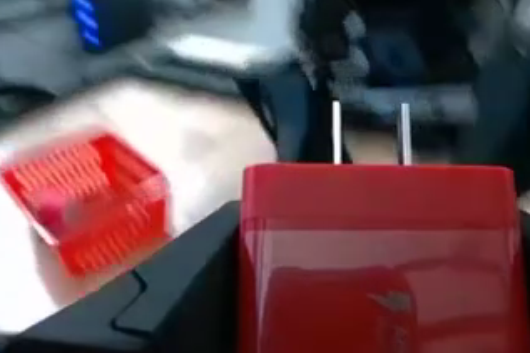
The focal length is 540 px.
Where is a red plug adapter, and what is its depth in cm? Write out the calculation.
Pixel: (378, 288)
Edges: (239, 301), (525, 301)
Apparent size = 525 - 239 = 286 px
Actual size ≈ 4.3 cm
Depth = focal length × actual size / apparent size = 540 × 4.3 / 286 = 8.1 cm
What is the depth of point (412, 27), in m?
0.225
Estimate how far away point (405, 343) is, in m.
0.078
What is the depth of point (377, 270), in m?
0.081
